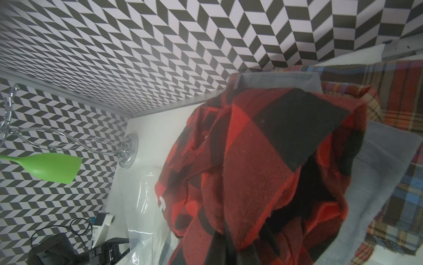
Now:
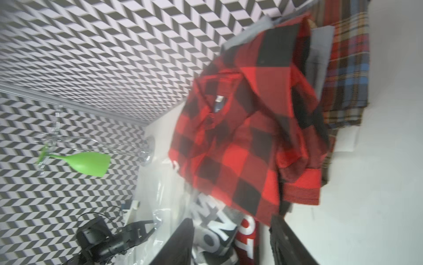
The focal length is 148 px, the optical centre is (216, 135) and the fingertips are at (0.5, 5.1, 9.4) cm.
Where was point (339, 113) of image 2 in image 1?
[390, 229]
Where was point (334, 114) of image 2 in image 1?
[383, 227]
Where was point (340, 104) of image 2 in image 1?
[393, 220]
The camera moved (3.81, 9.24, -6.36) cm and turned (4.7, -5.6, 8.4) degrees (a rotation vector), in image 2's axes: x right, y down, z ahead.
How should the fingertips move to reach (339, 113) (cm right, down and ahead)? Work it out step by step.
Same point in image 1: (390, 229)
Lens distortion: small
With the camera's turn undone = (390, 229) rotated by (-4.7, 5.6, -8.4) degrees = (457, 229)
Disparity in x = 457 - 339 = 118 px
Pixels from centre = 457 - 216 = 241 px
Depth = (focal length · move right - pixels from centre · move ahead) / disparity = (148 · 3.81 - 241 · (-6.36)) / 118 = (563.88 - (-1532.76)) / 118 = 2096.64 / 118 = 17.8 cm
Right of the camera = (x - centre x) · depth / focal length = (339 - 216) · 17.8 / 148 = 14.8 cm
Down from the camera = (y - centre y) · depth / focal length = (113 - 135) · 17.8 / 148 = -2.6 cm
From the fingertips = (right, down, depth) - fingertips = (14.8, -2.6, 17.8) - (0.5, 5.1, 9.4) = (14.3, -7.7, 8.4) cm
Between the fingers? no
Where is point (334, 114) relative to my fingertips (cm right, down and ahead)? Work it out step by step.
Same point in image 1: (383, 227)
Lens distortion: small
With the camera's turn undone = (383, 227) rotated by (-4.7, 5.6, -8.4) degrees = (447, 227)
Disparity in x = 447 - 334 = 113 px
Pixels from centre = 447 - 216 = 231 px
Depth = (focal length · move right - pixels from centre · move ahead) / disparity = (148 · 3.81 - 231 · (-6.36)) / 113 = (563.88 - (-1469.16)) / 113 = 2033.04 / 113 = 18.0 cm
Right of the camera = (x - centre x) · depth / focal length = (334 - 216) · 18.0 / 148 = 14.4 cm
Down from the camera = (y - centre y) · depth / focal length = (114 - 135) · 18.0 / 148 = -2.6 cm
From the fingertips = (right, down, depth) - fingertips = (14.4, -2.6, 18.0) - (0.5, 5.1, 9.4) = (13.9, -7.7, 8.6) cm
Between the fingers? no
